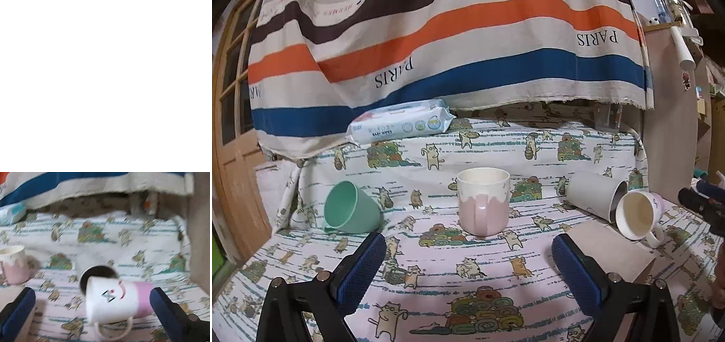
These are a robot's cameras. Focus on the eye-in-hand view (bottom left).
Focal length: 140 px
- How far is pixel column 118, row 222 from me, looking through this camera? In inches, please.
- 14.5 inches
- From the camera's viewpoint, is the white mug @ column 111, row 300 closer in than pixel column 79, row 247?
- yes
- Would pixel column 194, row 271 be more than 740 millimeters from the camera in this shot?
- no
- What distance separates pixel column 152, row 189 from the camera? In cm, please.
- 28.1 centimeters
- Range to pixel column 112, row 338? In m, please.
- 0.173 meters
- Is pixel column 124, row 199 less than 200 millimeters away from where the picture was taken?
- no
